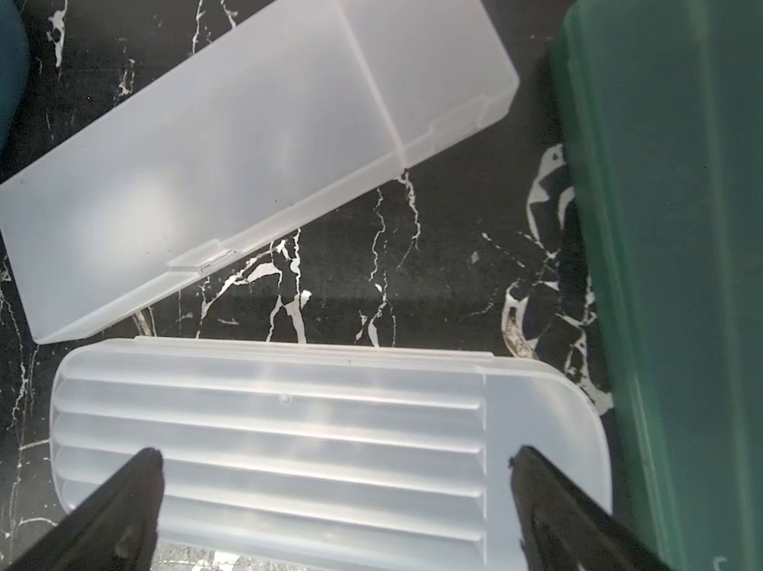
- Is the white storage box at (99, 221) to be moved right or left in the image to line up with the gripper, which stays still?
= right
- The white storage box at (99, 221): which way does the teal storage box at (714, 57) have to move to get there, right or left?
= left
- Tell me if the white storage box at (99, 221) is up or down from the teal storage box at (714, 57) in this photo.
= down
